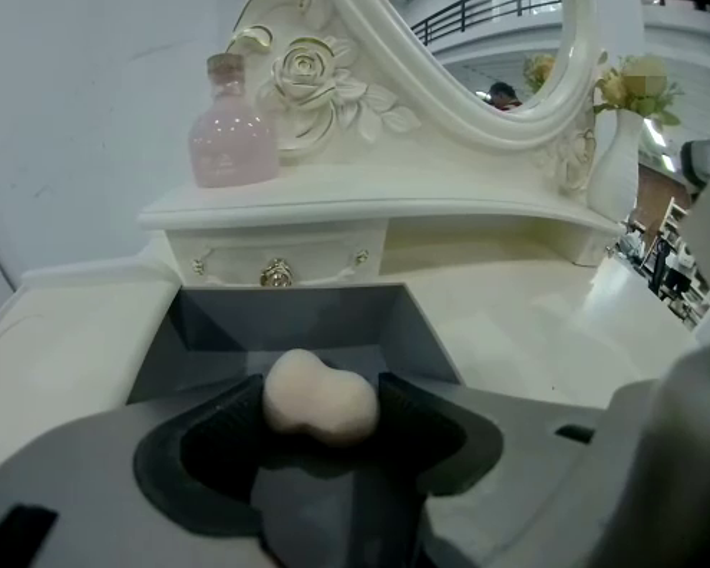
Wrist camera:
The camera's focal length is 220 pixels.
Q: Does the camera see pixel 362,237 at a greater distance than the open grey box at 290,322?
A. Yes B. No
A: A. Yes
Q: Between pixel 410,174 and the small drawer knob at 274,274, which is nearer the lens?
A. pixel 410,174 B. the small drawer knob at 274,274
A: B. the small drawer knob at 274,274
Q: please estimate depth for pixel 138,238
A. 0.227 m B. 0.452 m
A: A. 0.227 m
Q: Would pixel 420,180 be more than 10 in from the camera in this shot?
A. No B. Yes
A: A. No
